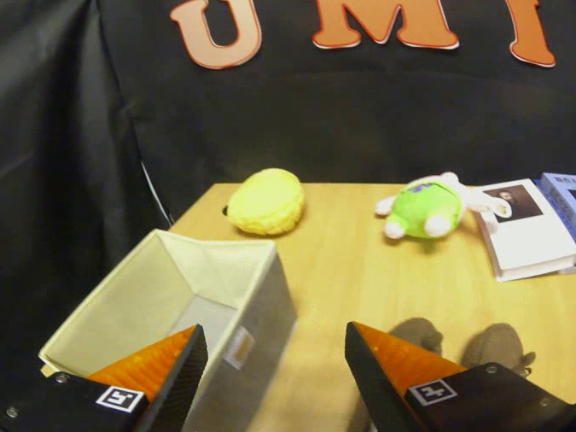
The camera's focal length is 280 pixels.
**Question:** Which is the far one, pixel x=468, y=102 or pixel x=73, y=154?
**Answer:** pixel x=73, y=154

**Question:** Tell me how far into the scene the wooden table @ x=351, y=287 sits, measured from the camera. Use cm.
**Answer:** 42.9 cm

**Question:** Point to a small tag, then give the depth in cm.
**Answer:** x=238, y=347, 22.1 cm

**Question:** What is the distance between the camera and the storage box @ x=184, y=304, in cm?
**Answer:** 40.9 cm

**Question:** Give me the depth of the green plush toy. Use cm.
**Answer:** 41.8 cm

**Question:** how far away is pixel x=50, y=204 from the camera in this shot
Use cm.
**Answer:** 60.6 cm

